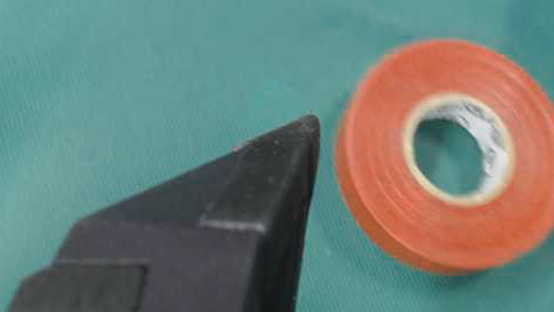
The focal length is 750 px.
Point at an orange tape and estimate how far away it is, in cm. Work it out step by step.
Location: (464, 82)
Endpoints: (439, 41), (464, 271)
Size in pixels = sqrt((464 - 439)^2 + (271 - 41)^2) = 231 px
Physical size ≈ 7.2 cm
Depth = focal length * physical size / size in pixels = 750 * 7.2 / 231 = 23.4 cm
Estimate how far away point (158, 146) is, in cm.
24.1
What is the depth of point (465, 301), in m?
0.24
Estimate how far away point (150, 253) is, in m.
0.09
